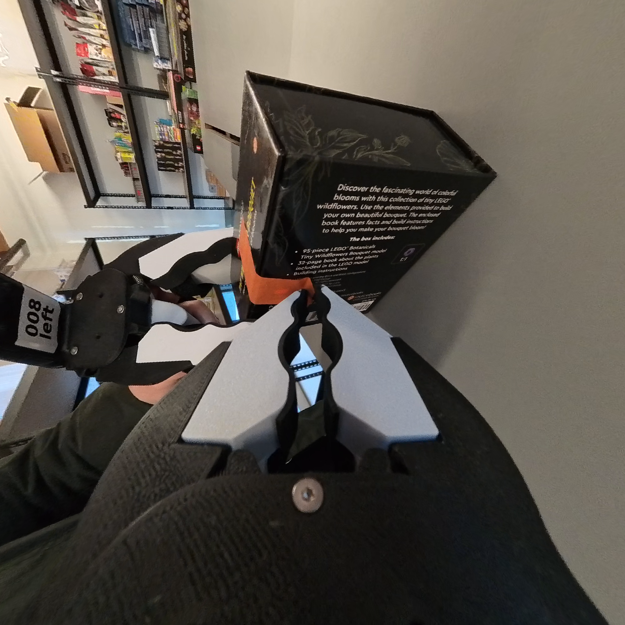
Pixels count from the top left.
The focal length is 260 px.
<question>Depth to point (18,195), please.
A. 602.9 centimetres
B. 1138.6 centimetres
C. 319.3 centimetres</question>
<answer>C</answer>
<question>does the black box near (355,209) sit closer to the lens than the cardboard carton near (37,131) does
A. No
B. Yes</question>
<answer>B</answer>
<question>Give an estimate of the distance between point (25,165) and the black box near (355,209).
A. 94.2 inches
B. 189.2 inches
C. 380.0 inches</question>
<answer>B</answer>
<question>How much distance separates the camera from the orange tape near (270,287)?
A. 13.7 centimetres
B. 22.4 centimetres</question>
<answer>A</answer>
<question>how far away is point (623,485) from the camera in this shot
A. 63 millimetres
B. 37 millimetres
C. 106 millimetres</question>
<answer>C</answer>
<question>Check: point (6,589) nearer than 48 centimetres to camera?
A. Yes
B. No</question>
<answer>A</answer>
